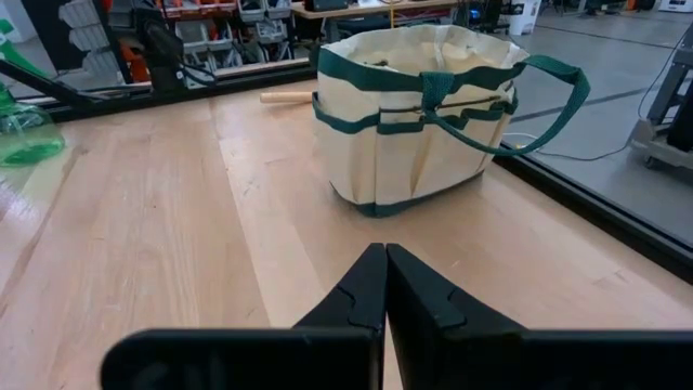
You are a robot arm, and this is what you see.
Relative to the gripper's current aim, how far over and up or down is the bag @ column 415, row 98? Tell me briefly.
That's 1.5 in right and 1.3 in up.
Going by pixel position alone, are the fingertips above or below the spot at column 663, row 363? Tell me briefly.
In the picture, the fingertips are above the spot at column 663, row 363.
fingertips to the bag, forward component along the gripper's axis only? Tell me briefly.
Approximately 6.8 in.
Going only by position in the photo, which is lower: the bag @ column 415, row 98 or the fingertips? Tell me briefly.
In the photo, the fingertips appear lower than the bag @ column 415, row 98.
